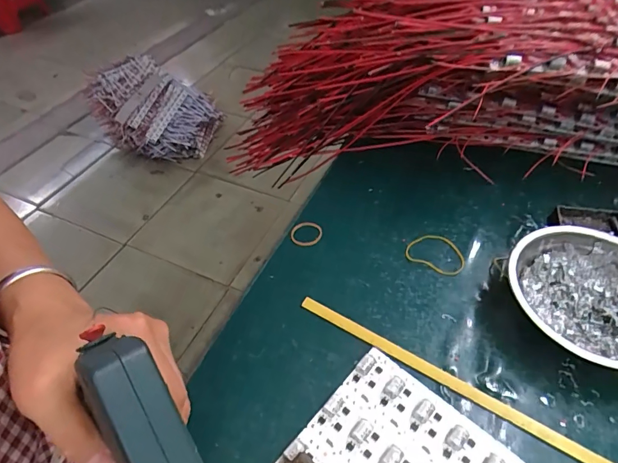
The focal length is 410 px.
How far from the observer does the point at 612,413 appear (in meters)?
0.29

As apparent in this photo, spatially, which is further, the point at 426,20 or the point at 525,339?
the point at 426,20

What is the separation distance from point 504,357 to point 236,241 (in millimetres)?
1097

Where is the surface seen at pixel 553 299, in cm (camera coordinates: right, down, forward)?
(20.7, 5.8, 34.4)

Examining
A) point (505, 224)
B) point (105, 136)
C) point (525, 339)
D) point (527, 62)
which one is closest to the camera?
point (525, 339)

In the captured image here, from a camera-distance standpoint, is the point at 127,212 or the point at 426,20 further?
the point at 127,212

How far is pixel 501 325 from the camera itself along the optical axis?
338mm

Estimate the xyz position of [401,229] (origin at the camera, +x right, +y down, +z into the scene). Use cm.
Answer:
(9.3, -0.2, 40.6)

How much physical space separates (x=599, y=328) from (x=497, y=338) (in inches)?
3.20

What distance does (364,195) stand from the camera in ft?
1.46

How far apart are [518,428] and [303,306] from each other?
0.18 m

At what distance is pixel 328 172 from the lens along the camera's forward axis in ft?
1.54

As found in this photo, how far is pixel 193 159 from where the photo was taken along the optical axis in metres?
1.70

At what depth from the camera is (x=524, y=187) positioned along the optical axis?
447 millimetres

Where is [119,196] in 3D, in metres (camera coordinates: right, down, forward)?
(-0.755, -0.141, 1.620)

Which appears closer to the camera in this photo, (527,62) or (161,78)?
(527,62)

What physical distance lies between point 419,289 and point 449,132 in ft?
0.71

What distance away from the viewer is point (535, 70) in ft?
1.20

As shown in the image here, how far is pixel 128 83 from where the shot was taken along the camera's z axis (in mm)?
1624

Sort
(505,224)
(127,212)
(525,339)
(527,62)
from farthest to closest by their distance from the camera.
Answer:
(127,212) → (505,224) → (527,62) → (525,339)

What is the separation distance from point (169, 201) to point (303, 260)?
1275 mm

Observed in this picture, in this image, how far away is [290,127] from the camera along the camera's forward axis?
0.55 metres

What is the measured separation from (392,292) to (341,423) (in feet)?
0.40
